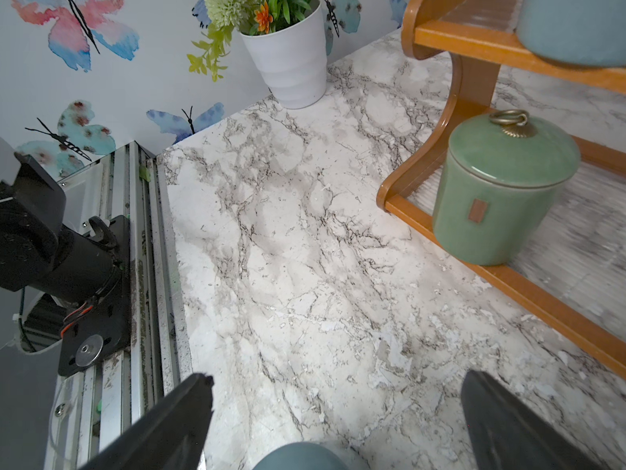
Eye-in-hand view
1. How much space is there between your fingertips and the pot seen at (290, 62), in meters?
0.414
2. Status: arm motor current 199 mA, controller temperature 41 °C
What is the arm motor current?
The arm motor current is 199 mA.
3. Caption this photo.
A green lidded jar sits on a wooden shelf on a marbled tabletop, with a potted plant and robot hardware nearby.
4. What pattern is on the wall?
The wall is decorated with colorful butterflies.
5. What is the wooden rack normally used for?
Holding and displaying items
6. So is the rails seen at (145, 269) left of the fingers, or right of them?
left
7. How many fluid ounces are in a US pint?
There are 16 US fluid ounces in a US pint.
